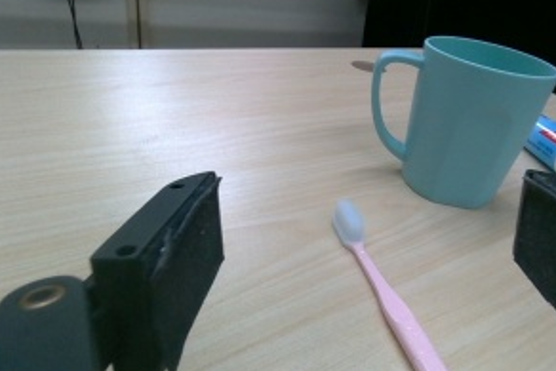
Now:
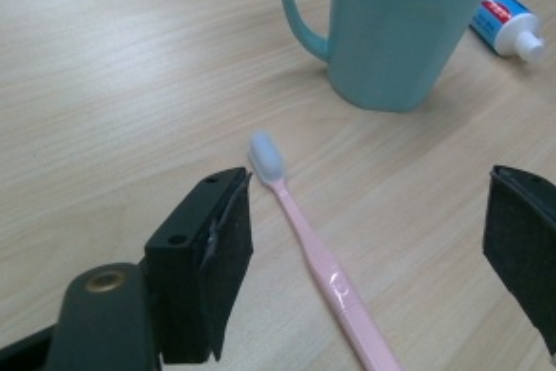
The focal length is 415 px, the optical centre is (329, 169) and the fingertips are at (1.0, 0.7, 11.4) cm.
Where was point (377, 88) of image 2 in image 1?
[448, 182]
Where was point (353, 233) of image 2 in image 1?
[427, 296]
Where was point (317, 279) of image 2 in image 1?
[392, 326]
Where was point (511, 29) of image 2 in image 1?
out of view
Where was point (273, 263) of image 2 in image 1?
[347, 311]
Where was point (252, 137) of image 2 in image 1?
[337, 204]
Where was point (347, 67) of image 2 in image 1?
[422, 163]
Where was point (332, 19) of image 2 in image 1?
[410, 124]
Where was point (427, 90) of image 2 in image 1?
[492, 193]
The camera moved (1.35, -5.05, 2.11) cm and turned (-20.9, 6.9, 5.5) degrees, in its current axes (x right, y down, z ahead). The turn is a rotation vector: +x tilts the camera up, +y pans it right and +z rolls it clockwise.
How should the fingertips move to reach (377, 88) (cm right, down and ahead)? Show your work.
In image 1: (448, 182)
Lens distortion: small
Without the rotation = (448, 182) rotated by (20.9, -6.9, -5.5) degrees = (394, 17)
Parallax in y = 17 - 88 = -71 px
Pixels from centre = 17 - 169 = -152 px
Depth = (focal length · move down - pixels from centre · move ahead) / parallax = (415 · (-5.05) - (-152) · 2.11) / (-71) = (-2095.75 - (-320.72)) / (-71) = -1775.03 / (-71) = 25.0 cm
Right of the camera = (x - centre x) · depth / focal length = (377 - 329) · 25.0 / 415 = 2.9 cm
Down from the camera = (y - centre y) · depth / focal length = (88 - 169) · 25.0 / 415 = -4.9 cm
From the fingertips = (right, down, depth) - fingertips = (2.9, -4.9, 25.0) - (1.0, 0.7, 11.4) = (1.9, -5.6, 13.6) cm
Is that point where the fingertips would close? no
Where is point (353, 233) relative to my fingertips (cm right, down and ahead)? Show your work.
In image 1: (427, 296)
Lens distortion: small
Without the rotation = (427, 296) rotated by (20.9, -6.9, -5.5) degrees = (376, 133)
Parallax in y = 133 - 233 = -100 px
Pixels from centre = 133 - 169 = -36 px
Depth = (focal length · move down - pixels from centre · move ahead) / parallax = (415 · (-5.05) - (-36) · 2.11) / (-100) = (-2095.75 - (-75.96)) / (-100) = -2019.79 / (-100) = 20.2 cm
Right of the camera = (x - centre x) · depth / focal length = (353 - 329) · 20.2 / 415 = 1.2 cm
Down from the camera = (y - centre y) · depth / focal length = (233 - 169) · 20.2 / 415 = 3.1 cm
From the fingertips = (right, down, depth) - fingertips = (1.2, 3.1, 20.2) - (1.0, 0.7, 11.4) = (0.2, 2.4, 8.8) cm
Is that point where the fingertips would close? no
